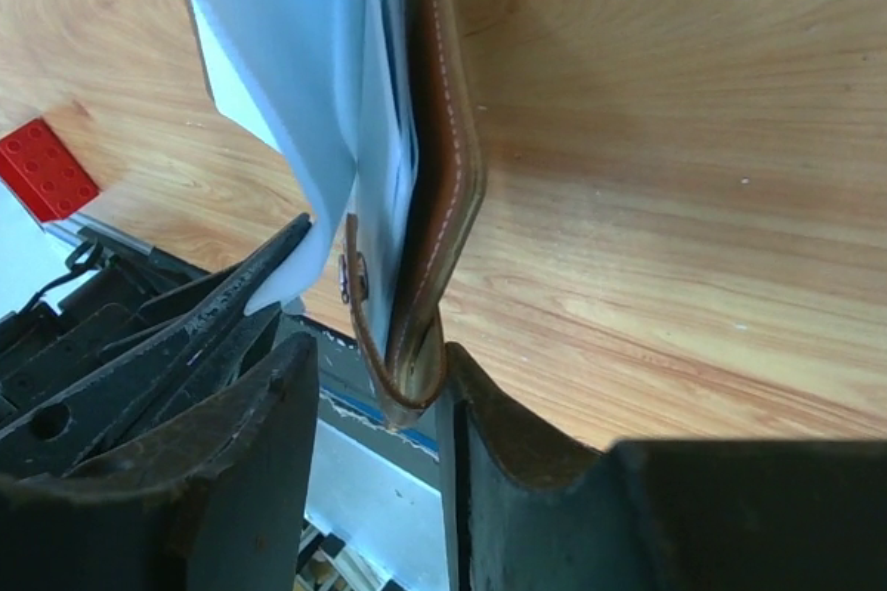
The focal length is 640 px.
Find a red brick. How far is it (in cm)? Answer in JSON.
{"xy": [42, 170], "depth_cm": 42.7}
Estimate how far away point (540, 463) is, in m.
0.075
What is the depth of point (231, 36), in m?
0.118
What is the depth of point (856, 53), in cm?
9.5
